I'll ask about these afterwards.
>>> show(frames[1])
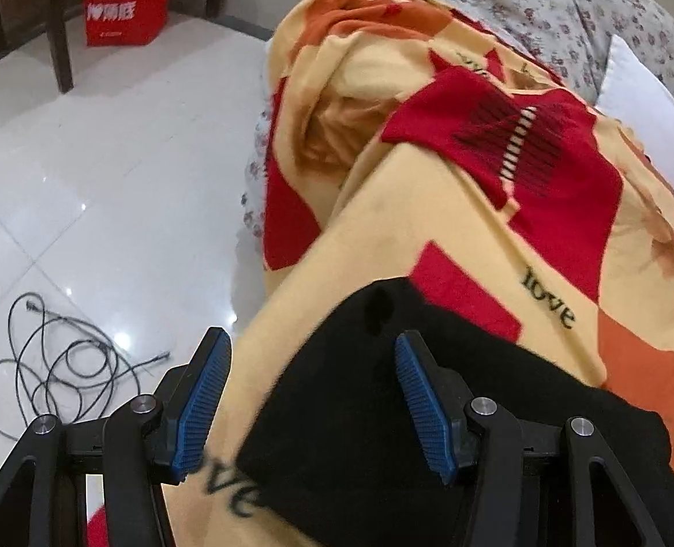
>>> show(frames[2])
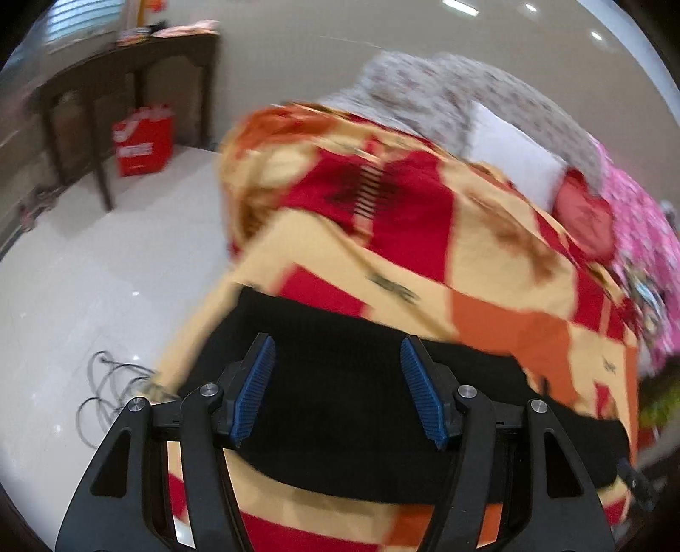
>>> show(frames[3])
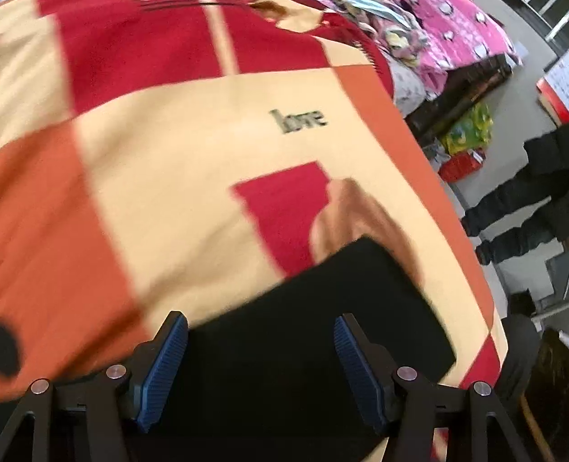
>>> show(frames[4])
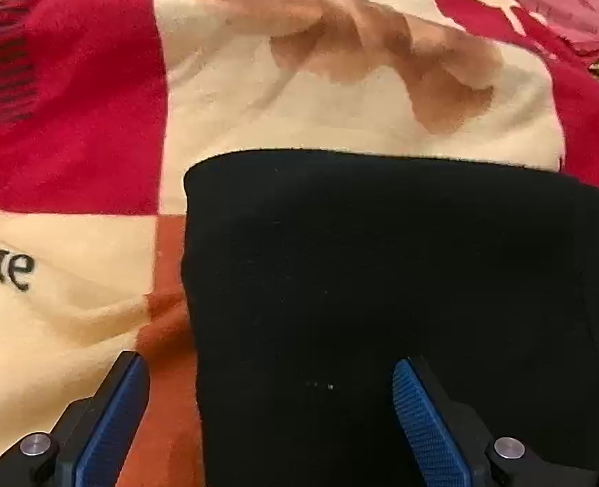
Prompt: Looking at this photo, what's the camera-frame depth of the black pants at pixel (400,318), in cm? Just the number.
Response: 12.3

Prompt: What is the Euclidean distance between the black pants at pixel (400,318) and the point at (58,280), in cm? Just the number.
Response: 13.3

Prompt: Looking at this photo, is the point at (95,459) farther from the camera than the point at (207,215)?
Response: No.

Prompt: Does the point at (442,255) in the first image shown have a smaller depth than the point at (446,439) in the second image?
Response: No.

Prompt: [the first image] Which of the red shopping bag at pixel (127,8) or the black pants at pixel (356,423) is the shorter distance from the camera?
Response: black pants

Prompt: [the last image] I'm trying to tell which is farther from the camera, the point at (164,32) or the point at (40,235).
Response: point at (164,32)

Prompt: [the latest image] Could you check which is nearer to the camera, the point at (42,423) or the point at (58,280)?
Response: point at (42,423)

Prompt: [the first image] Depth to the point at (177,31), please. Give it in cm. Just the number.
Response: 110.3

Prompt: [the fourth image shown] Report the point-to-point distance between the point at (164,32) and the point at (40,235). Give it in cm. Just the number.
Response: 12.5

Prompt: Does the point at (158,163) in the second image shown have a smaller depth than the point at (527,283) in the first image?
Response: No.

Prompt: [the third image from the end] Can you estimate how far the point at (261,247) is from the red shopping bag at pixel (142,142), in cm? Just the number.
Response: 133.7

